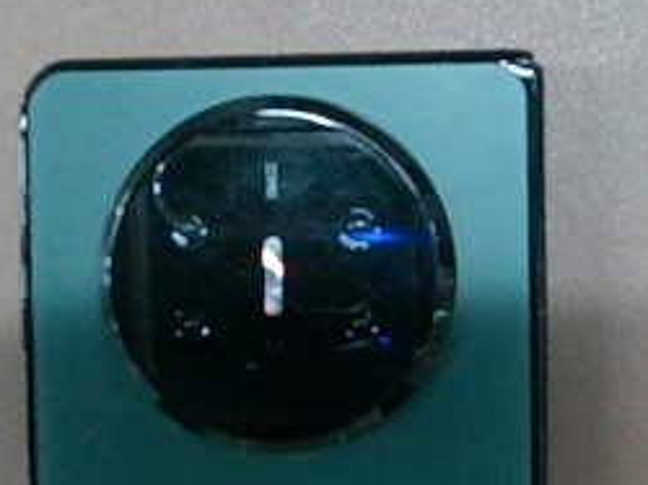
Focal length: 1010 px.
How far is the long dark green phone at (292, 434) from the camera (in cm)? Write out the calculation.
Real span: about 6.8 cm
Edge pixels: (33, 436), (541, 434)
Apparent span = sqrt((541 - 33)^2 + (436 - 434)^2) = 508 px
Distance from the camera = focal length * real span / apparent span = 1010 * 6.8 / 508 = 13.5 cm
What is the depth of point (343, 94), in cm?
13.0
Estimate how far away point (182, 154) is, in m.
0.129
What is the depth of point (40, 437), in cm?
13.4
